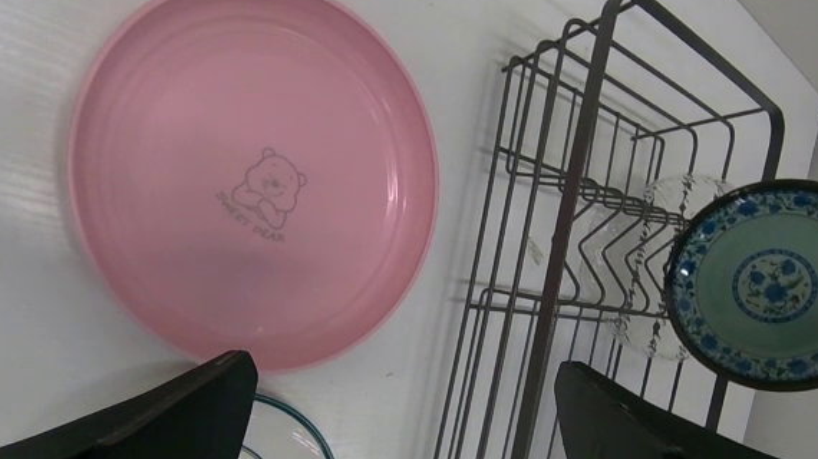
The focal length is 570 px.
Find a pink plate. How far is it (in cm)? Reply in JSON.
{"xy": [254, 164], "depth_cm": 29.7}
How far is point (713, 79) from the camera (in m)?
0.588
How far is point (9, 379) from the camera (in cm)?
25.0
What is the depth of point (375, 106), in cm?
33.1
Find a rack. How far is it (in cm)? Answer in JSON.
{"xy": [636, 119], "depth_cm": 51.3}
